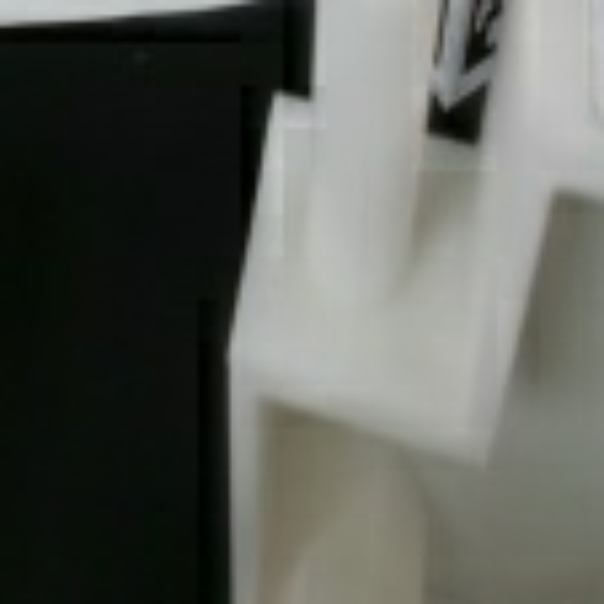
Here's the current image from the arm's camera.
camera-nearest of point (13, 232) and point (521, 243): point (521, 243)
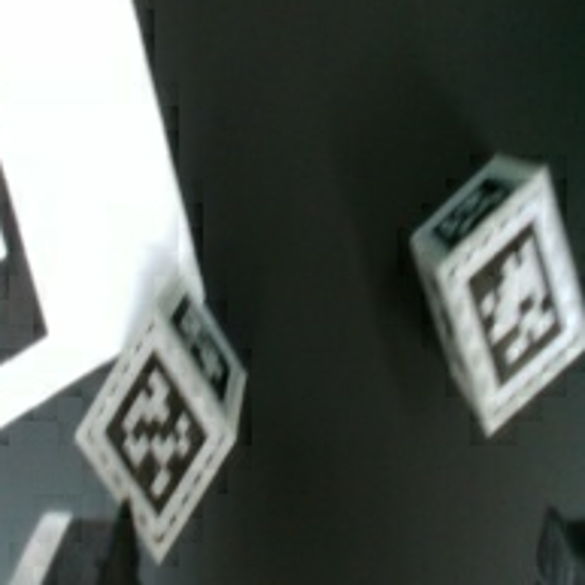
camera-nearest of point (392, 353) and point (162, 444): point (162, 444)
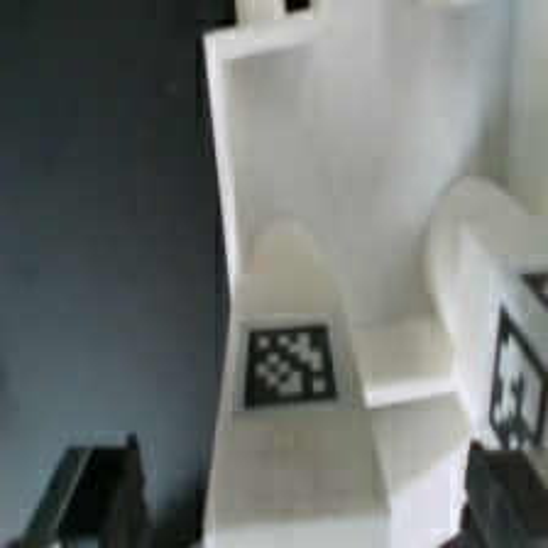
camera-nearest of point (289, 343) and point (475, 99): point (289, 343)
